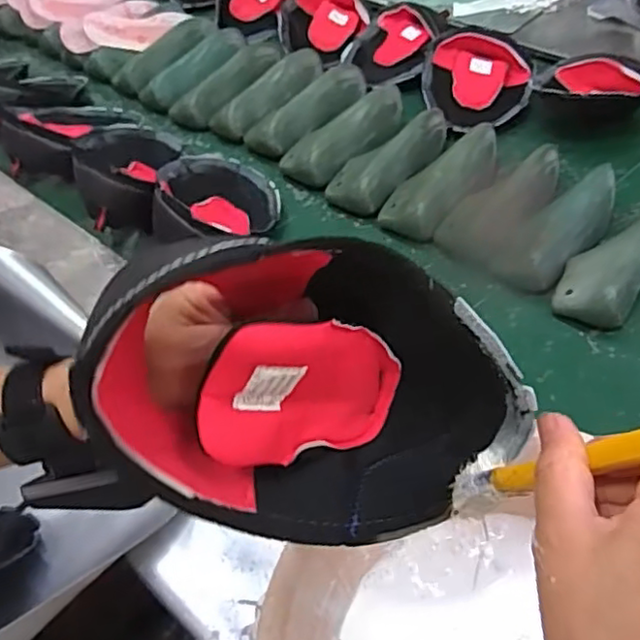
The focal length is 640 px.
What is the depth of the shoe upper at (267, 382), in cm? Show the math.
Endpoints: (74, 356), (535, 419)
Actual size ≈ 23.4 cm
Size in pixels = √((535 - 74)² + (419 - 356)²) = 465 px
Depth = focal length × actual size / size in pixels = 640 × 23.4 / 465 = 32.2 cm
